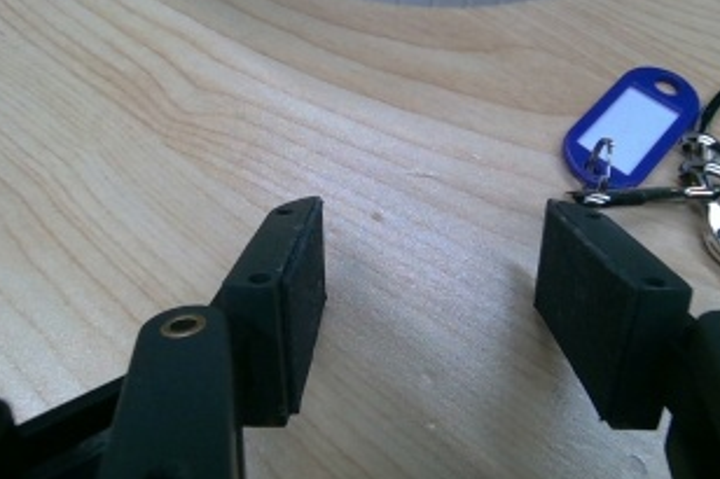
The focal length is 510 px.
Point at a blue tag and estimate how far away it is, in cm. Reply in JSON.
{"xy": [646, 110], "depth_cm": 13.1}
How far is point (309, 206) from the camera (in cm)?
9.2
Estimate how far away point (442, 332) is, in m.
0.106
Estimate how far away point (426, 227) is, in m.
0.118
